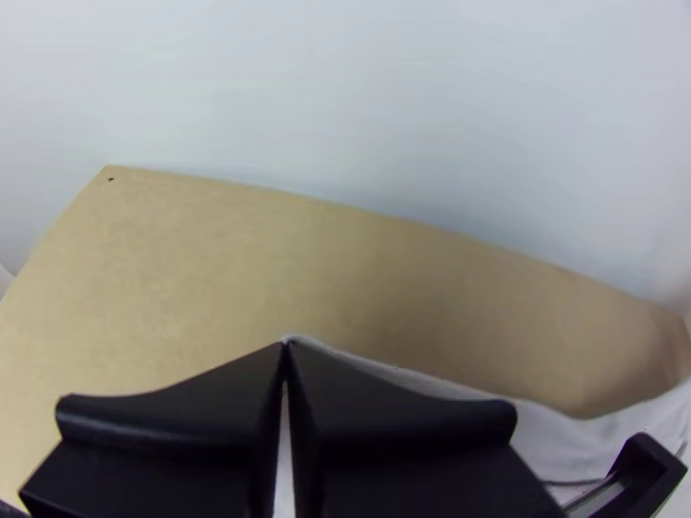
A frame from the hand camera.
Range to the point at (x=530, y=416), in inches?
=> 8.5in
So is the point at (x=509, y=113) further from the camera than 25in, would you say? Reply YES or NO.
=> NO
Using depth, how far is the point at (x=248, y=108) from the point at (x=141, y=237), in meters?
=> 0.153m
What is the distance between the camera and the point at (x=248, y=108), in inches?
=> 10.9in
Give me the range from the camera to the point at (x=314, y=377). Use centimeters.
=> 6.7cm
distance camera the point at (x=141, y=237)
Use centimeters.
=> 24.2cm
